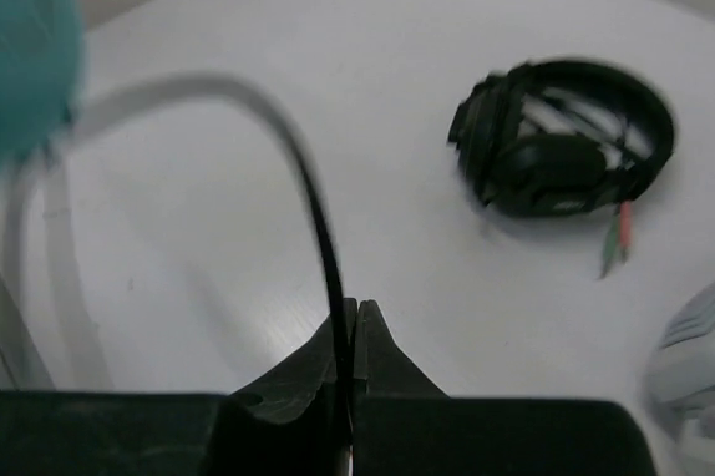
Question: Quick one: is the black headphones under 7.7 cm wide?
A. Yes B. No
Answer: B

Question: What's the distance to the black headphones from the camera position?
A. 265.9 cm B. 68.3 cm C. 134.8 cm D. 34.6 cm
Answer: D

